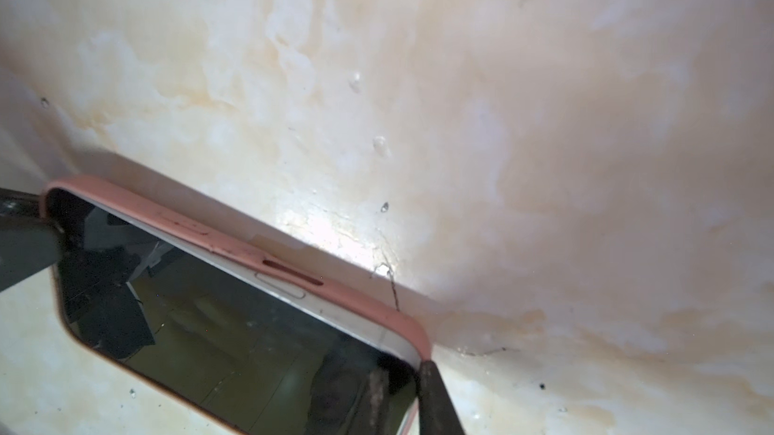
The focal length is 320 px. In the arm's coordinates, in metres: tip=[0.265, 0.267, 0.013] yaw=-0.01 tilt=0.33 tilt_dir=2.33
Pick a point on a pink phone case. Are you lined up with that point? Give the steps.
Pink phone case: at (90, 187)
Spot straight below the gripper: (399, 376)
Offset right in the picture ≈ -0.113 m
Offset up in the picture ≈ 0.049 m
Picture right, in the arm's axes = (cos(yaw), sin(yaw)) = (cos(-0.01), sin(-0.01)) = (1.000, -0.010)
Picture up, in the arm's axes = (-sin(yaw), cos(yaw)) = (0.010, 1.000)
Move = offset right * picture right + offset up * picture up = -0.113 * (1.000, -0.010) + 0.049 * (0.010, 1.000) = (-0.113, 0.050) m
New position = tip + move = (0.265, 0.267) + (-0.113, 0.050) = (0.152, 0.317) m
Distance to move = sqrt((-0.113)^2 + 0.050^2) = 0.124 m
Lined up (within 0.02 m)? 0.124 >= 0.02, so no
